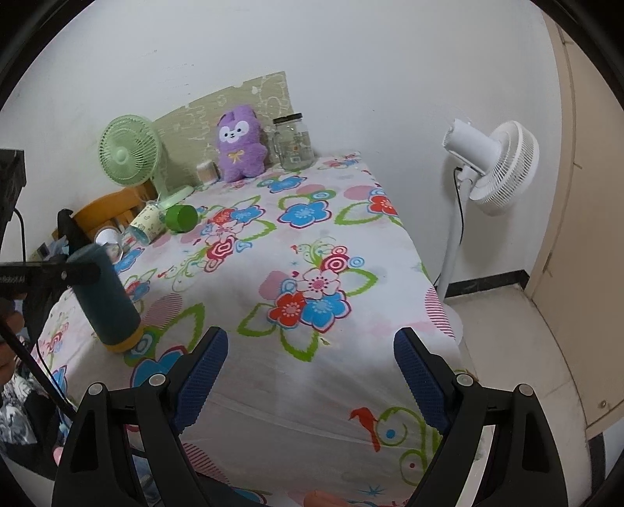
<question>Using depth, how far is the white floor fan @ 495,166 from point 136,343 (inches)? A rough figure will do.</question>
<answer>30 inches</answer>
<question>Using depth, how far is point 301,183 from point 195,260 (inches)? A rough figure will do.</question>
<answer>10 inches</answer>
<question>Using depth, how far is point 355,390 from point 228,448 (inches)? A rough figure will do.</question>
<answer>4 inches</answer>
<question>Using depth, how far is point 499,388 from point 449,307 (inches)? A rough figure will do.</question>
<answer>18 inches</answer>
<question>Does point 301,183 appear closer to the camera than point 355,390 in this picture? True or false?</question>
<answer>false</answer>
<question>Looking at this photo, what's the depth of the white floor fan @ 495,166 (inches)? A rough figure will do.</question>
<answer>17 inches</answer>
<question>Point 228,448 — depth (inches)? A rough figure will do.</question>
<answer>4 inches</answer>
